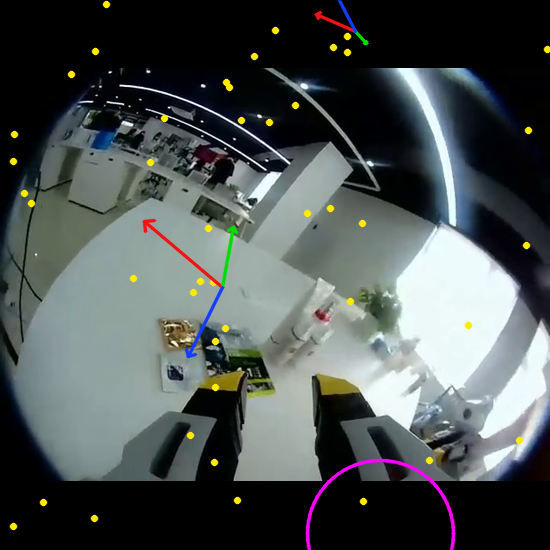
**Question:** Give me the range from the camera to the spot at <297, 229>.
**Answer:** about 280.6 centimeters

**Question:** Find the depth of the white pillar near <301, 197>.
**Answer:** about 247.2 centimeters

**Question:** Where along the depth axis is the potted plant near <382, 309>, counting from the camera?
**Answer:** about 98.4 centimeters

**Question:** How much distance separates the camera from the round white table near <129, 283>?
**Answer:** about 25.1 centimeters

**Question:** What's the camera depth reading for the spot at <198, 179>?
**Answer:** about 266.0 centimeters

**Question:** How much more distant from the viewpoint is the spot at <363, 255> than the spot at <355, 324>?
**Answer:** about 150.6 centimeters

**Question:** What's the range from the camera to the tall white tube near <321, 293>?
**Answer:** about 33.4 centimeters

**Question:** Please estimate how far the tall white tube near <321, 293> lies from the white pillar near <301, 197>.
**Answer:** about 258.8 centimeters

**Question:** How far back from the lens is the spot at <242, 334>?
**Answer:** about 37.0 centimeters

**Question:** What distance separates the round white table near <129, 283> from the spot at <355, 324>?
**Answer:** about 119.4 centimeters

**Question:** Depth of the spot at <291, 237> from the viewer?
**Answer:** about 285.8 centimeters

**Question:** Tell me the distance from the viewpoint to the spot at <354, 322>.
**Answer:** about 117.3 centimeters

